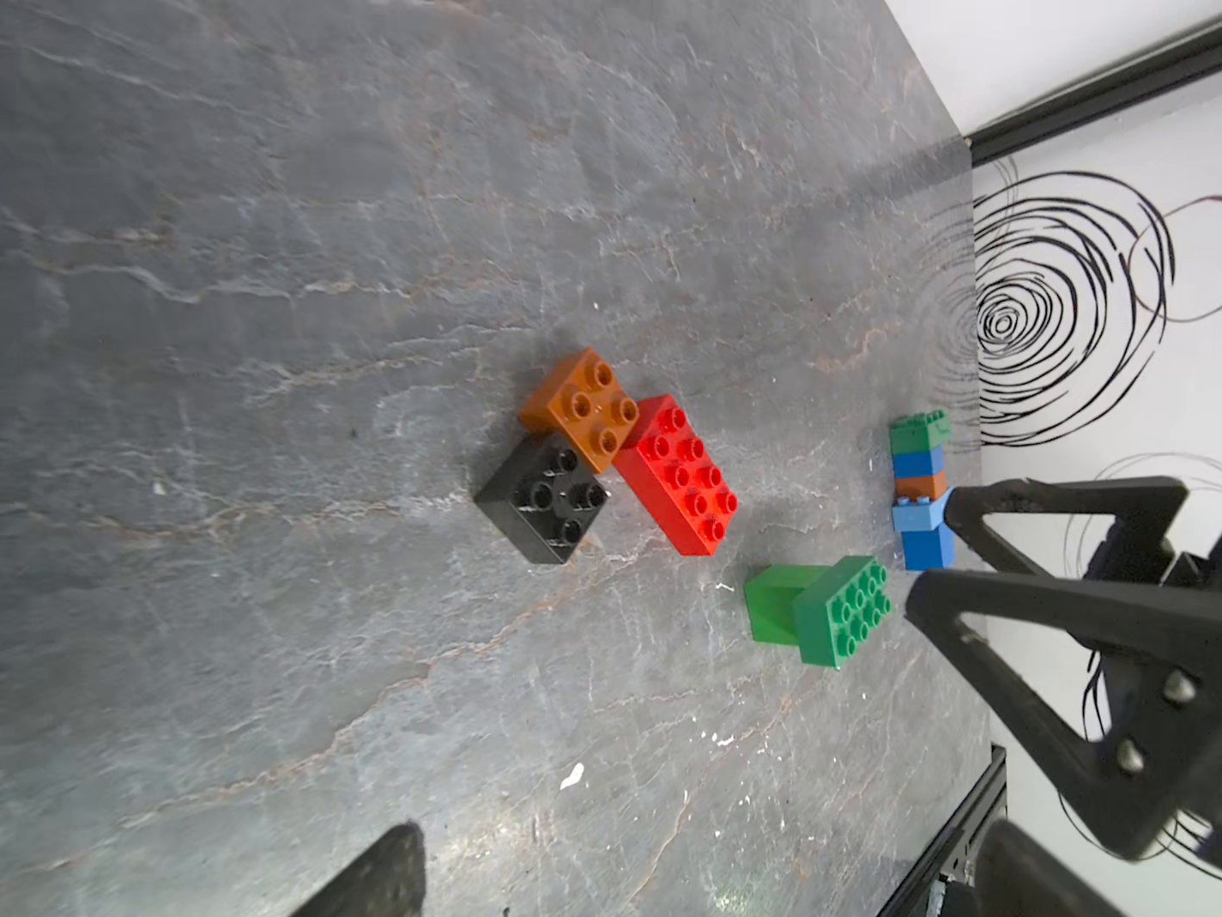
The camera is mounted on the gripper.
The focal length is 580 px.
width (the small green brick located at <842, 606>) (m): 0.04
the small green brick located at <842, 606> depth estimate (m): 0.27
